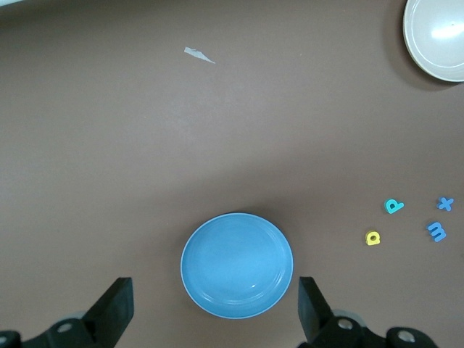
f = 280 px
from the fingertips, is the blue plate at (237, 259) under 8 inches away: Nope.
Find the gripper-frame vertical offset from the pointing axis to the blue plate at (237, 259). 4.6 inches down.
